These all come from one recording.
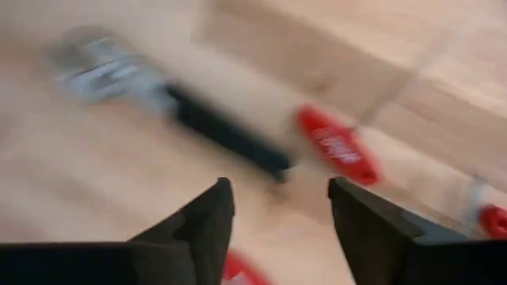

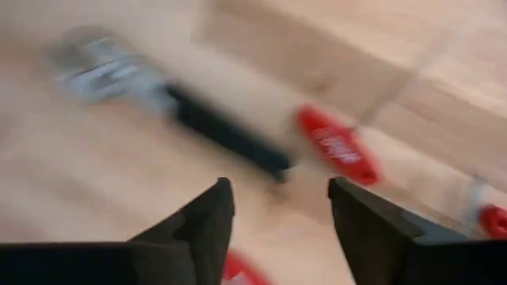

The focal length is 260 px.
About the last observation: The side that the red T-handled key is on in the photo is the right.
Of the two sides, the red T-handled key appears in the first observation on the right.
